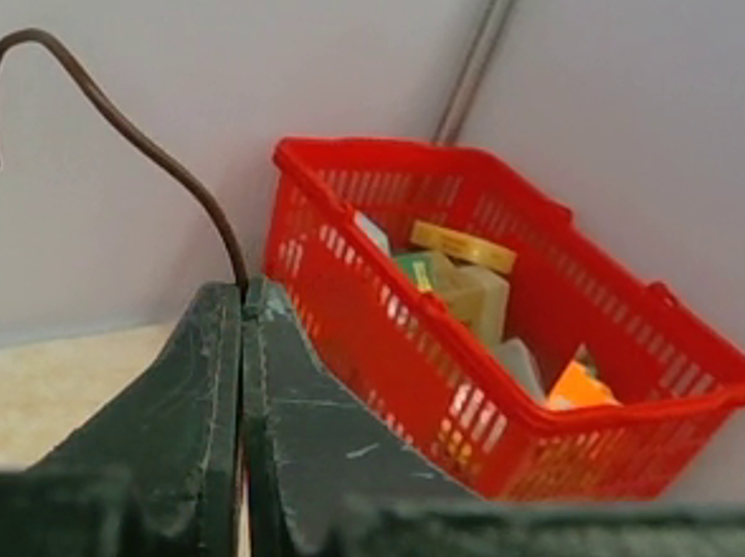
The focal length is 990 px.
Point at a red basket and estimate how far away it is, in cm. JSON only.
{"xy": [386, 335], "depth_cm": 91.0}
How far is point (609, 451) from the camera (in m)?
0.835
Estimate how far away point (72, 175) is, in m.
0.965
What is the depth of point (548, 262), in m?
1.110
